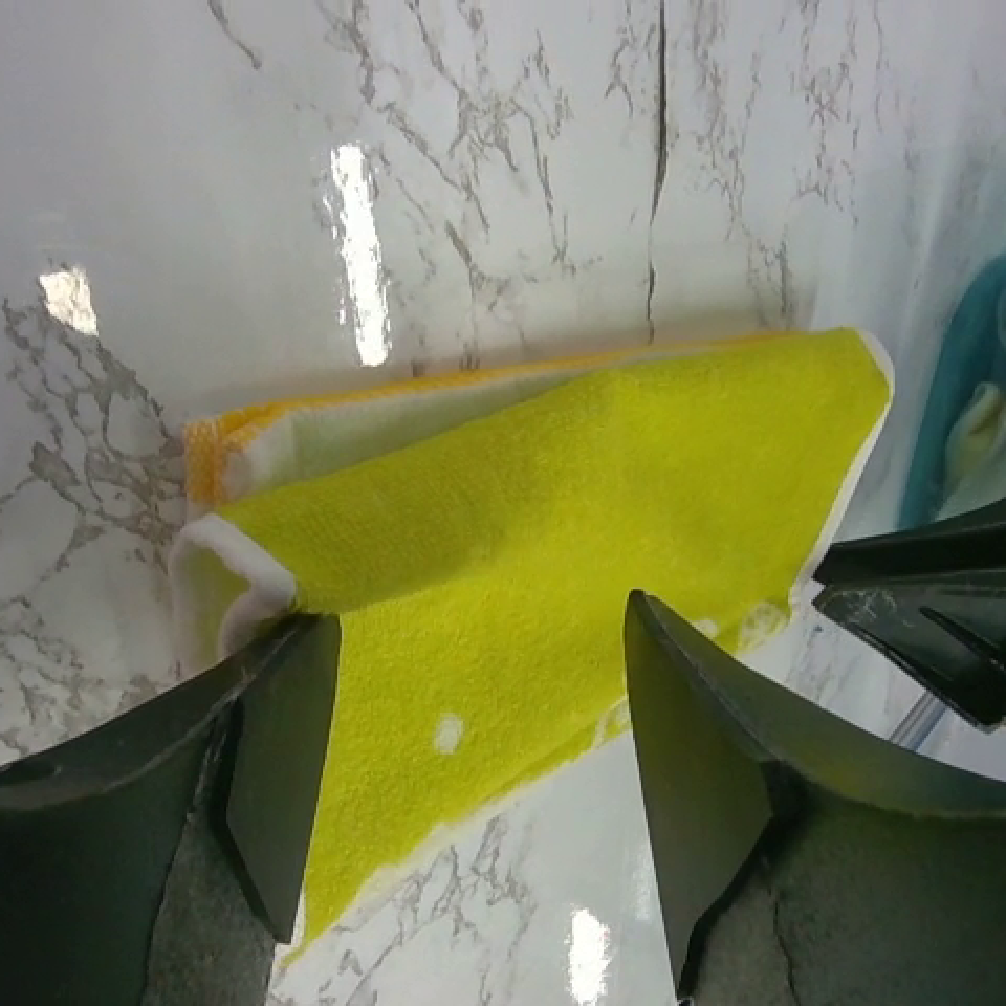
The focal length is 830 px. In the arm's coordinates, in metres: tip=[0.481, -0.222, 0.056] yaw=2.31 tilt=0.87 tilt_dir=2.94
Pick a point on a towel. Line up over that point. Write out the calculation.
Towel: pixel (476, 554)
Going straight down, the gripper lands at: (431, 584)
Gap right in the image ≈ 0.012 m
Gap up in the image ≈ 0.001 m
Image right, in the arm's axes = (cos(yaw), sin(yaw)) = (cos(2.31), sin(2.31)) = (-0.674, 0.739)
Image up, in the arm's axes = (-sin(yaw), cos(yaw)) = (-0.739, -0.674)
Move = gap right * image right + gap up * image up = 0.012 * (-0.674, 0.739) + 0.001 * (-0.739, -0.674) = (-0.009, 0.008) m
New position = tip + move = (0.481, -0.222) + (-0.009, 0.008) = (0.472, -0.214) m
Distance to move = sqrt((-0.009)^2 + 0.008^2) = 0.012 m
Lined up before moving (within 0.02 m)? 0.012 < 0.02, so yes
